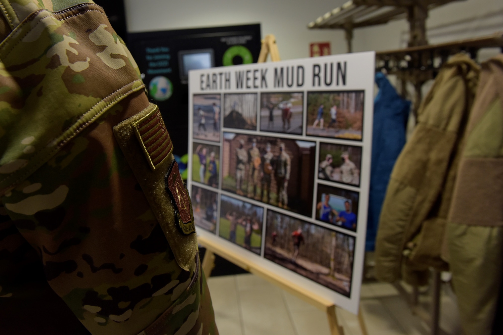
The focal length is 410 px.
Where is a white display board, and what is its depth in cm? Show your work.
Pixel: (285, 166)
Endpoints: (261, 64), (316, 293)
Size in pixels = sqrt((316 - 261)^2 + (293 - 64)^2) = 236 px
True size ≈ 61.9 cm
Distance = focal length * true size / size in pixels = 410 * 61.9 / 236 = 107.5 cm
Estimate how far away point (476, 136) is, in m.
0.986
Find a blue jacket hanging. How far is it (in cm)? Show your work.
Pixel: (383, 149)
Endpoints: (370, 250), (385, 76)
Size in pixels = sqrt((385 - 370)^2 + (250 - 76)^2) = 175 px
True size ≈ 60.5 cm
Distance = focal length * true size / size in pixels = 410 * 60.5 / 175 = 141.7 cm
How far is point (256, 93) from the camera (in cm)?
113.4
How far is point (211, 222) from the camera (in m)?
1.319
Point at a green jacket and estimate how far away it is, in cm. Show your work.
Pixel: (425, 179)
Endpoints: (395, 279), (459, 54)
Size in pixels = sqrt((459 - 395)^2 + (279 - 54)^2) = 234 px
True size ≈ 66.1 cm
Distance = focal length * true size / size in pixels = 410 * 66.1 / 234 = 115.8 cm
